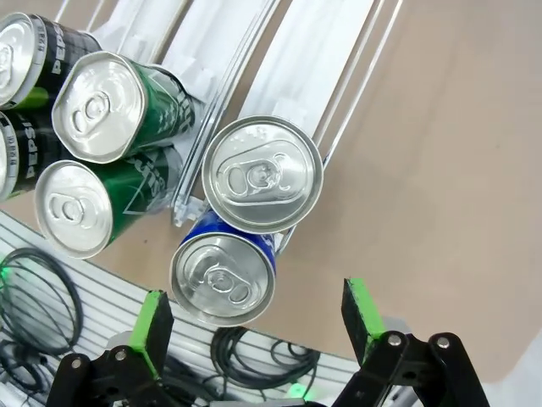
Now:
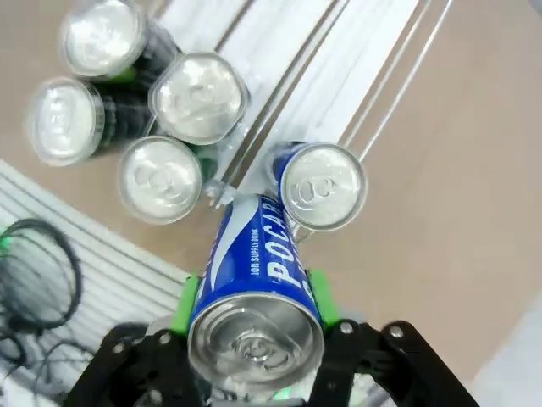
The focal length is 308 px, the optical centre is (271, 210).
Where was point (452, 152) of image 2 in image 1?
[455, 130]
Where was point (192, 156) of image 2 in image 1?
[97, 177]
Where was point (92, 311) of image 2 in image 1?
[96, 336]
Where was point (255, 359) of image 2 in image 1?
moved
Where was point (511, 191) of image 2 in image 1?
[528, 169]
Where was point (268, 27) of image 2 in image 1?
[216, 15]
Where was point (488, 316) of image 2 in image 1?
[514, 312]
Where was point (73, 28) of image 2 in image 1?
out of view
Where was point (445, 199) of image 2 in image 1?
[453, 187]
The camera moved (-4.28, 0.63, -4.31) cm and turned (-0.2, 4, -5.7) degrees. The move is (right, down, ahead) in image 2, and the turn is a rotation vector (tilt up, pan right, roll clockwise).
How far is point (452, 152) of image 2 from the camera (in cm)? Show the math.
In image 1: (455, 130)
Lens distortion: too large to triangulate
Depth ≈ 31.8 cm
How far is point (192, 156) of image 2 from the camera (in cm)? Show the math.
In image 1: (97, 177)
Lens distortion: too large to triangulate
Depth ≈ 16.6 cm
